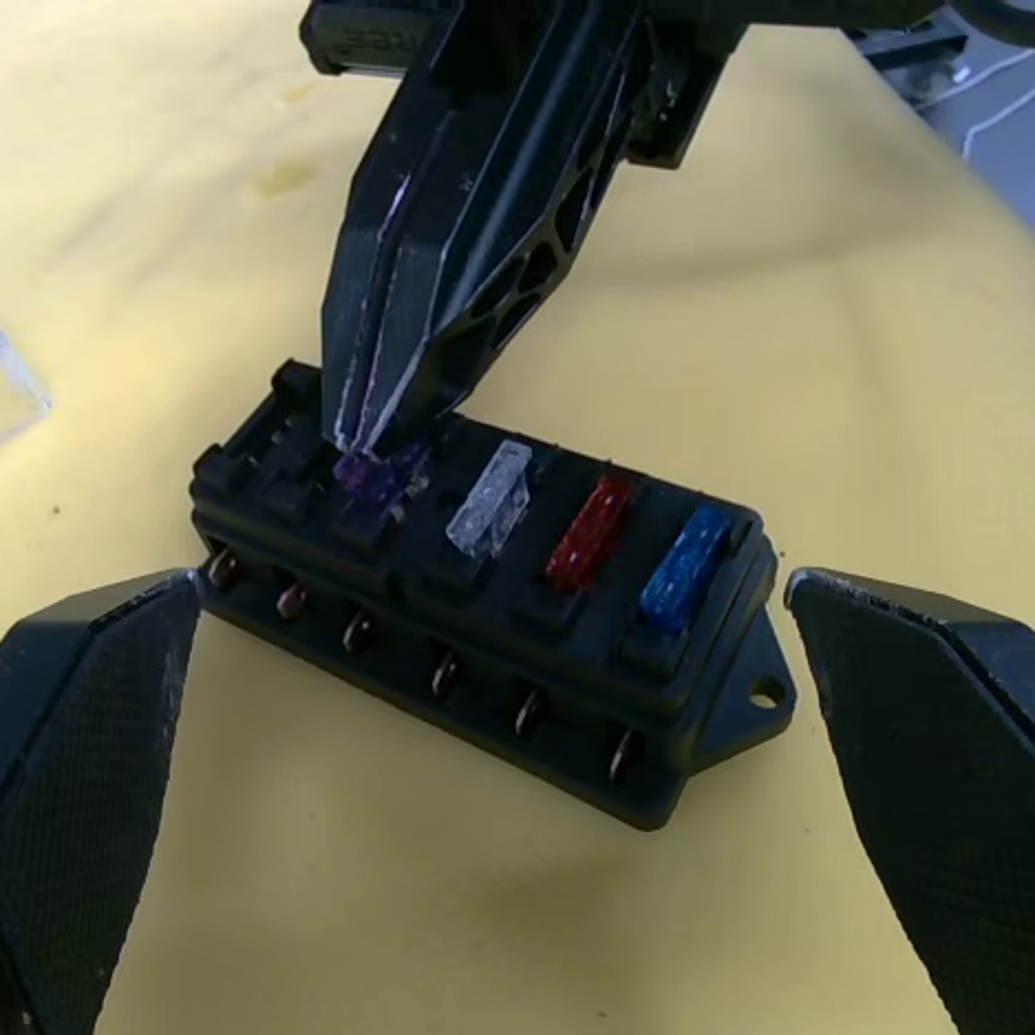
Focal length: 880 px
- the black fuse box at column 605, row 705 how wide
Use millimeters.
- The black fuse box at column 605, row 705: about 48 millimeters.
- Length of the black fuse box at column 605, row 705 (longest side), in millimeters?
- Around 101 millimeters, longest side.
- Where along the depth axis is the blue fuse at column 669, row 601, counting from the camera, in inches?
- Roughly 4.6 inches.
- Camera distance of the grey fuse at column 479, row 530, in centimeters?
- About 12.8 centimeters.
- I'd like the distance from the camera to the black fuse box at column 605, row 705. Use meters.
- I'd say 0.121 meters.
